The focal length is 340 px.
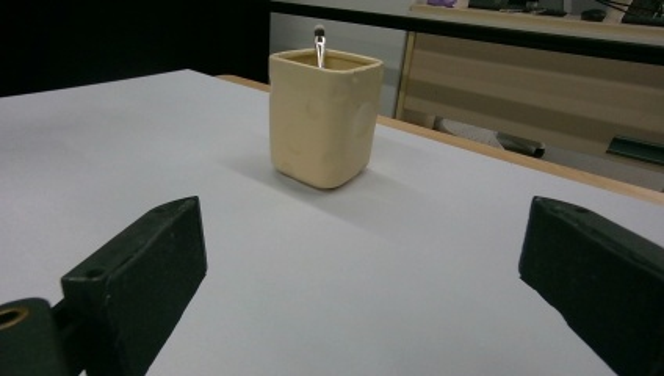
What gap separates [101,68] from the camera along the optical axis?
1.092 m

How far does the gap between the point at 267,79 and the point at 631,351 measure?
1.783 m

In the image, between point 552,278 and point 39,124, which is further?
point 39,124

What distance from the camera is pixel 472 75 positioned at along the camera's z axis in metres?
1.356

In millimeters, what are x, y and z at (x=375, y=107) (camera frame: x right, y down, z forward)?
(40, -73, 310)

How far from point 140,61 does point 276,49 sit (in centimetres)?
73.6

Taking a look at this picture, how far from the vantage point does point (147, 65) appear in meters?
1.224

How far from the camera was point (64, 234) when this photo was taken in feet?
0.785

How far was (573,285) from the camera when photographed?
0.224 feet

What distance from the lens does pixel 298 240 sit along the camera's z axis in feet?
0.828

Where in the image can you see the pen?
[318,41]

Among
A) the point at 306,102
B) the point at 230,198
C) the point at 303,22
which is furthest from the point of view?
the point at 303,22

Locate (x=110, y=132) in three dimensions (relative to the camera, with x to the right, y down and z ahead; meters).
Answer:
(-0.257, -0.064, 0.394)

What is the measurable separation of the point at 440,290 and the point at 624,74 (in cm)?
130.7

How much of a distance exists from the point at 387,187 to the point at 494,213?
9.8cm

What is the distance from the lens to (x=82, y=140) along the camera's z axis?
372mm

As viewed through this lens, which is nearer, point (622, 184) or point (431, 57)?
point (622, 184)

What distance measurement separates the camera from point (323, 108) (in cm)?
26.8

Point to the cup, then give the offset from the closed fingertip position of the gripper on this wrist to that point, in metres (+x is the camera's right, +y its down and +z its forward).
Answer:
[324,118], offset (-0.014, -0.062, 0.160)
